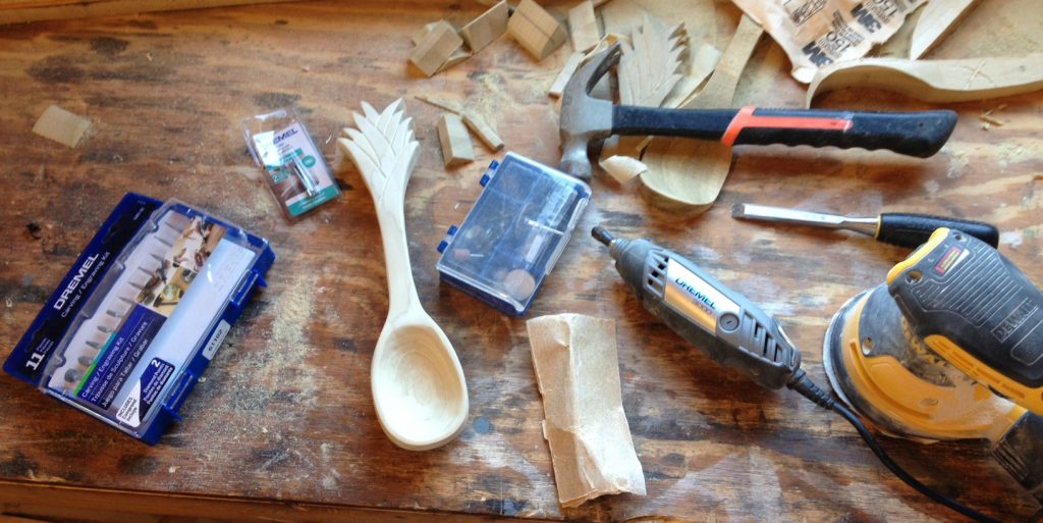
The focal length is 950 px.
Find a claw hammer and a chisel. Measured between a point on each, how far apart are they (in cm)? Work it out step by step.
Claw hammer: pixel (736, 122), depth ≈ 77.6 cm
Chisel: pixel (873, 226), depth ≈ 75.0 cm
Difference across the image ≈ 13.4 cm
Depth difference = 77.6 - 75.0 = 2.6 cm
Straight-line distance = √(difference across the image² + depth difference²) = √(13.4² + 2.6²) = 13.6 cm
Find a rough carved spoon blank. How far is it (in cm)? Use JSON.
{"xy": [406, 328], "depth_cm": 74.4}
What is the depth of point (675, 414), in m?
0.727
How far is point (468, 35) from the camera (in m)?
0.849
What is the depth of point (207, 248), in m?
0.773
